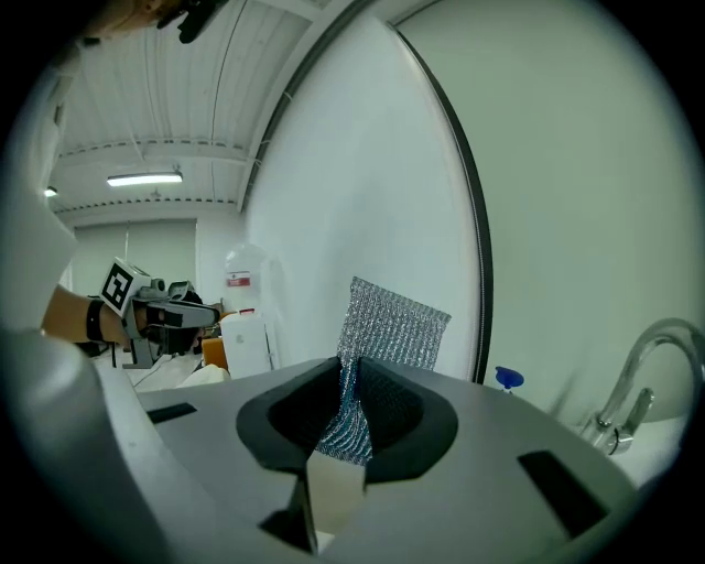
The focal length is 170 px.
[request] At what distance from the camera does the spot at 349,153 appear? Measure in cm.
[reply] 45.6 centimeters
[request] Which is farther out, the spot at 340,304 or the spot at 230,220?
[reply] the spot at 230,220
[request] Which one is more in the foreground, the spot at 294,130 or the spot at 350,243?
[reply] the spot at 350,243
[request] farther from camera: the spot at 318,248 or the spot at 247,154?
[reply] the spot at 247,154
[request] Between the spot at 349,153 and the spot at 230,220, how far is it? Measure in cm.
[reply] 393.1 centimeters
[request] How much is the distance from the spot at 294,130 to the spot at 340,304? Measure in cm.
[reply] 119.1 centimeters
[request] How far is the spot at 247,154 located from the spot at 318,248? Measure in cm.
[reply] 223.8 centimeters
